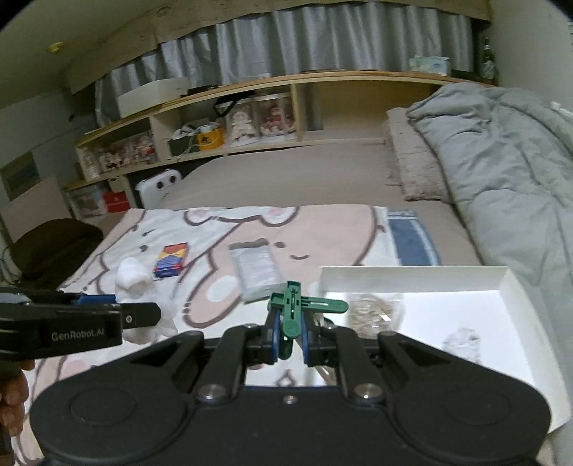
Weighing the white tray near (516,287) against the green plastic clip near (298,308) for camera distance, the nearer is the green plastic clip.
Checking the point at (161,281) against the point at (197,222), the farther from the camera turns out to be the point at (197,222).
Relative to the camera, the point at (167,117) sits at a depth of 114 cm.
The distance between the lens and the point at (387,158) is 83 cm.
